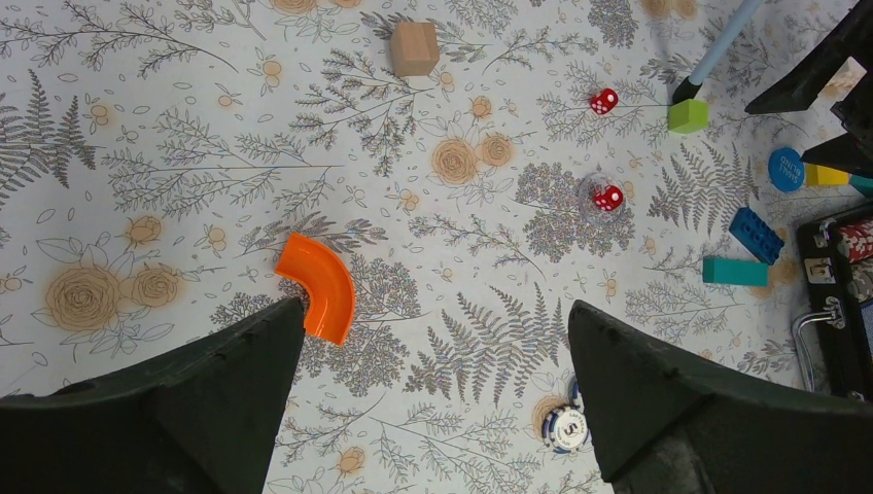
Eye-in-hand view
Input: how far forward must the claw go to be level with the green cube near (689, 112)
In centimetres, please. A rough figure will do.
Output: about 30 cm
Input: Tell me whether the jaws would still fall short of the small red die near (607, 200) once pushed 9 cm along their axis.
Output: yes
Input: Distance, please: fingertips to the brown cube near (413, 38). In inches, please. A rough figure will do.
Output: about 10 in
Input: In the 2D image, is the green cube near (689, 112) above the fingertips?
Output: yes
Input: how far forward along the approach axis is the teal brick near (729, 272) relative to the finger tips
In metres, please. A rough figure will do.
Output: about 0.19 m
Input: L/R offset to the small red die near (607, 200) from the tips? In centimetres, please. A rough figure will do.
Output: right by 15 cm
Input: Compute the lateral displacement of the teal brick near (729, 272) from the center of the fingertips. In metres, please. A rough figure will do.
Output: right by 0.30 m
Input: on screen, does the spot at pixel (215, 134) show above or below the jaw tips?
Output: above
